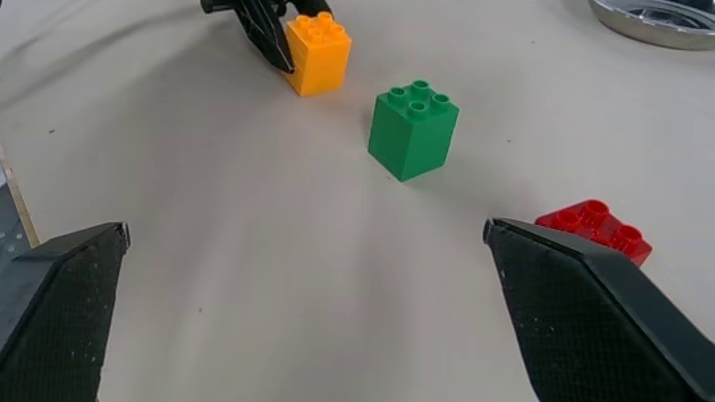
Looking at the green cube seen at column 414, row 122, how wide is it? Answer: 4.2 cm.
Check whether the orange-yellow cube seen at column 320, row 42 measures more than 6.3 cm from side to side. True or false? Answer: False.
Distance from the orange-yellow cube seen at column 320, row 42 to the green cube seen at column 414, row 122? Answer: 9.3 cm.
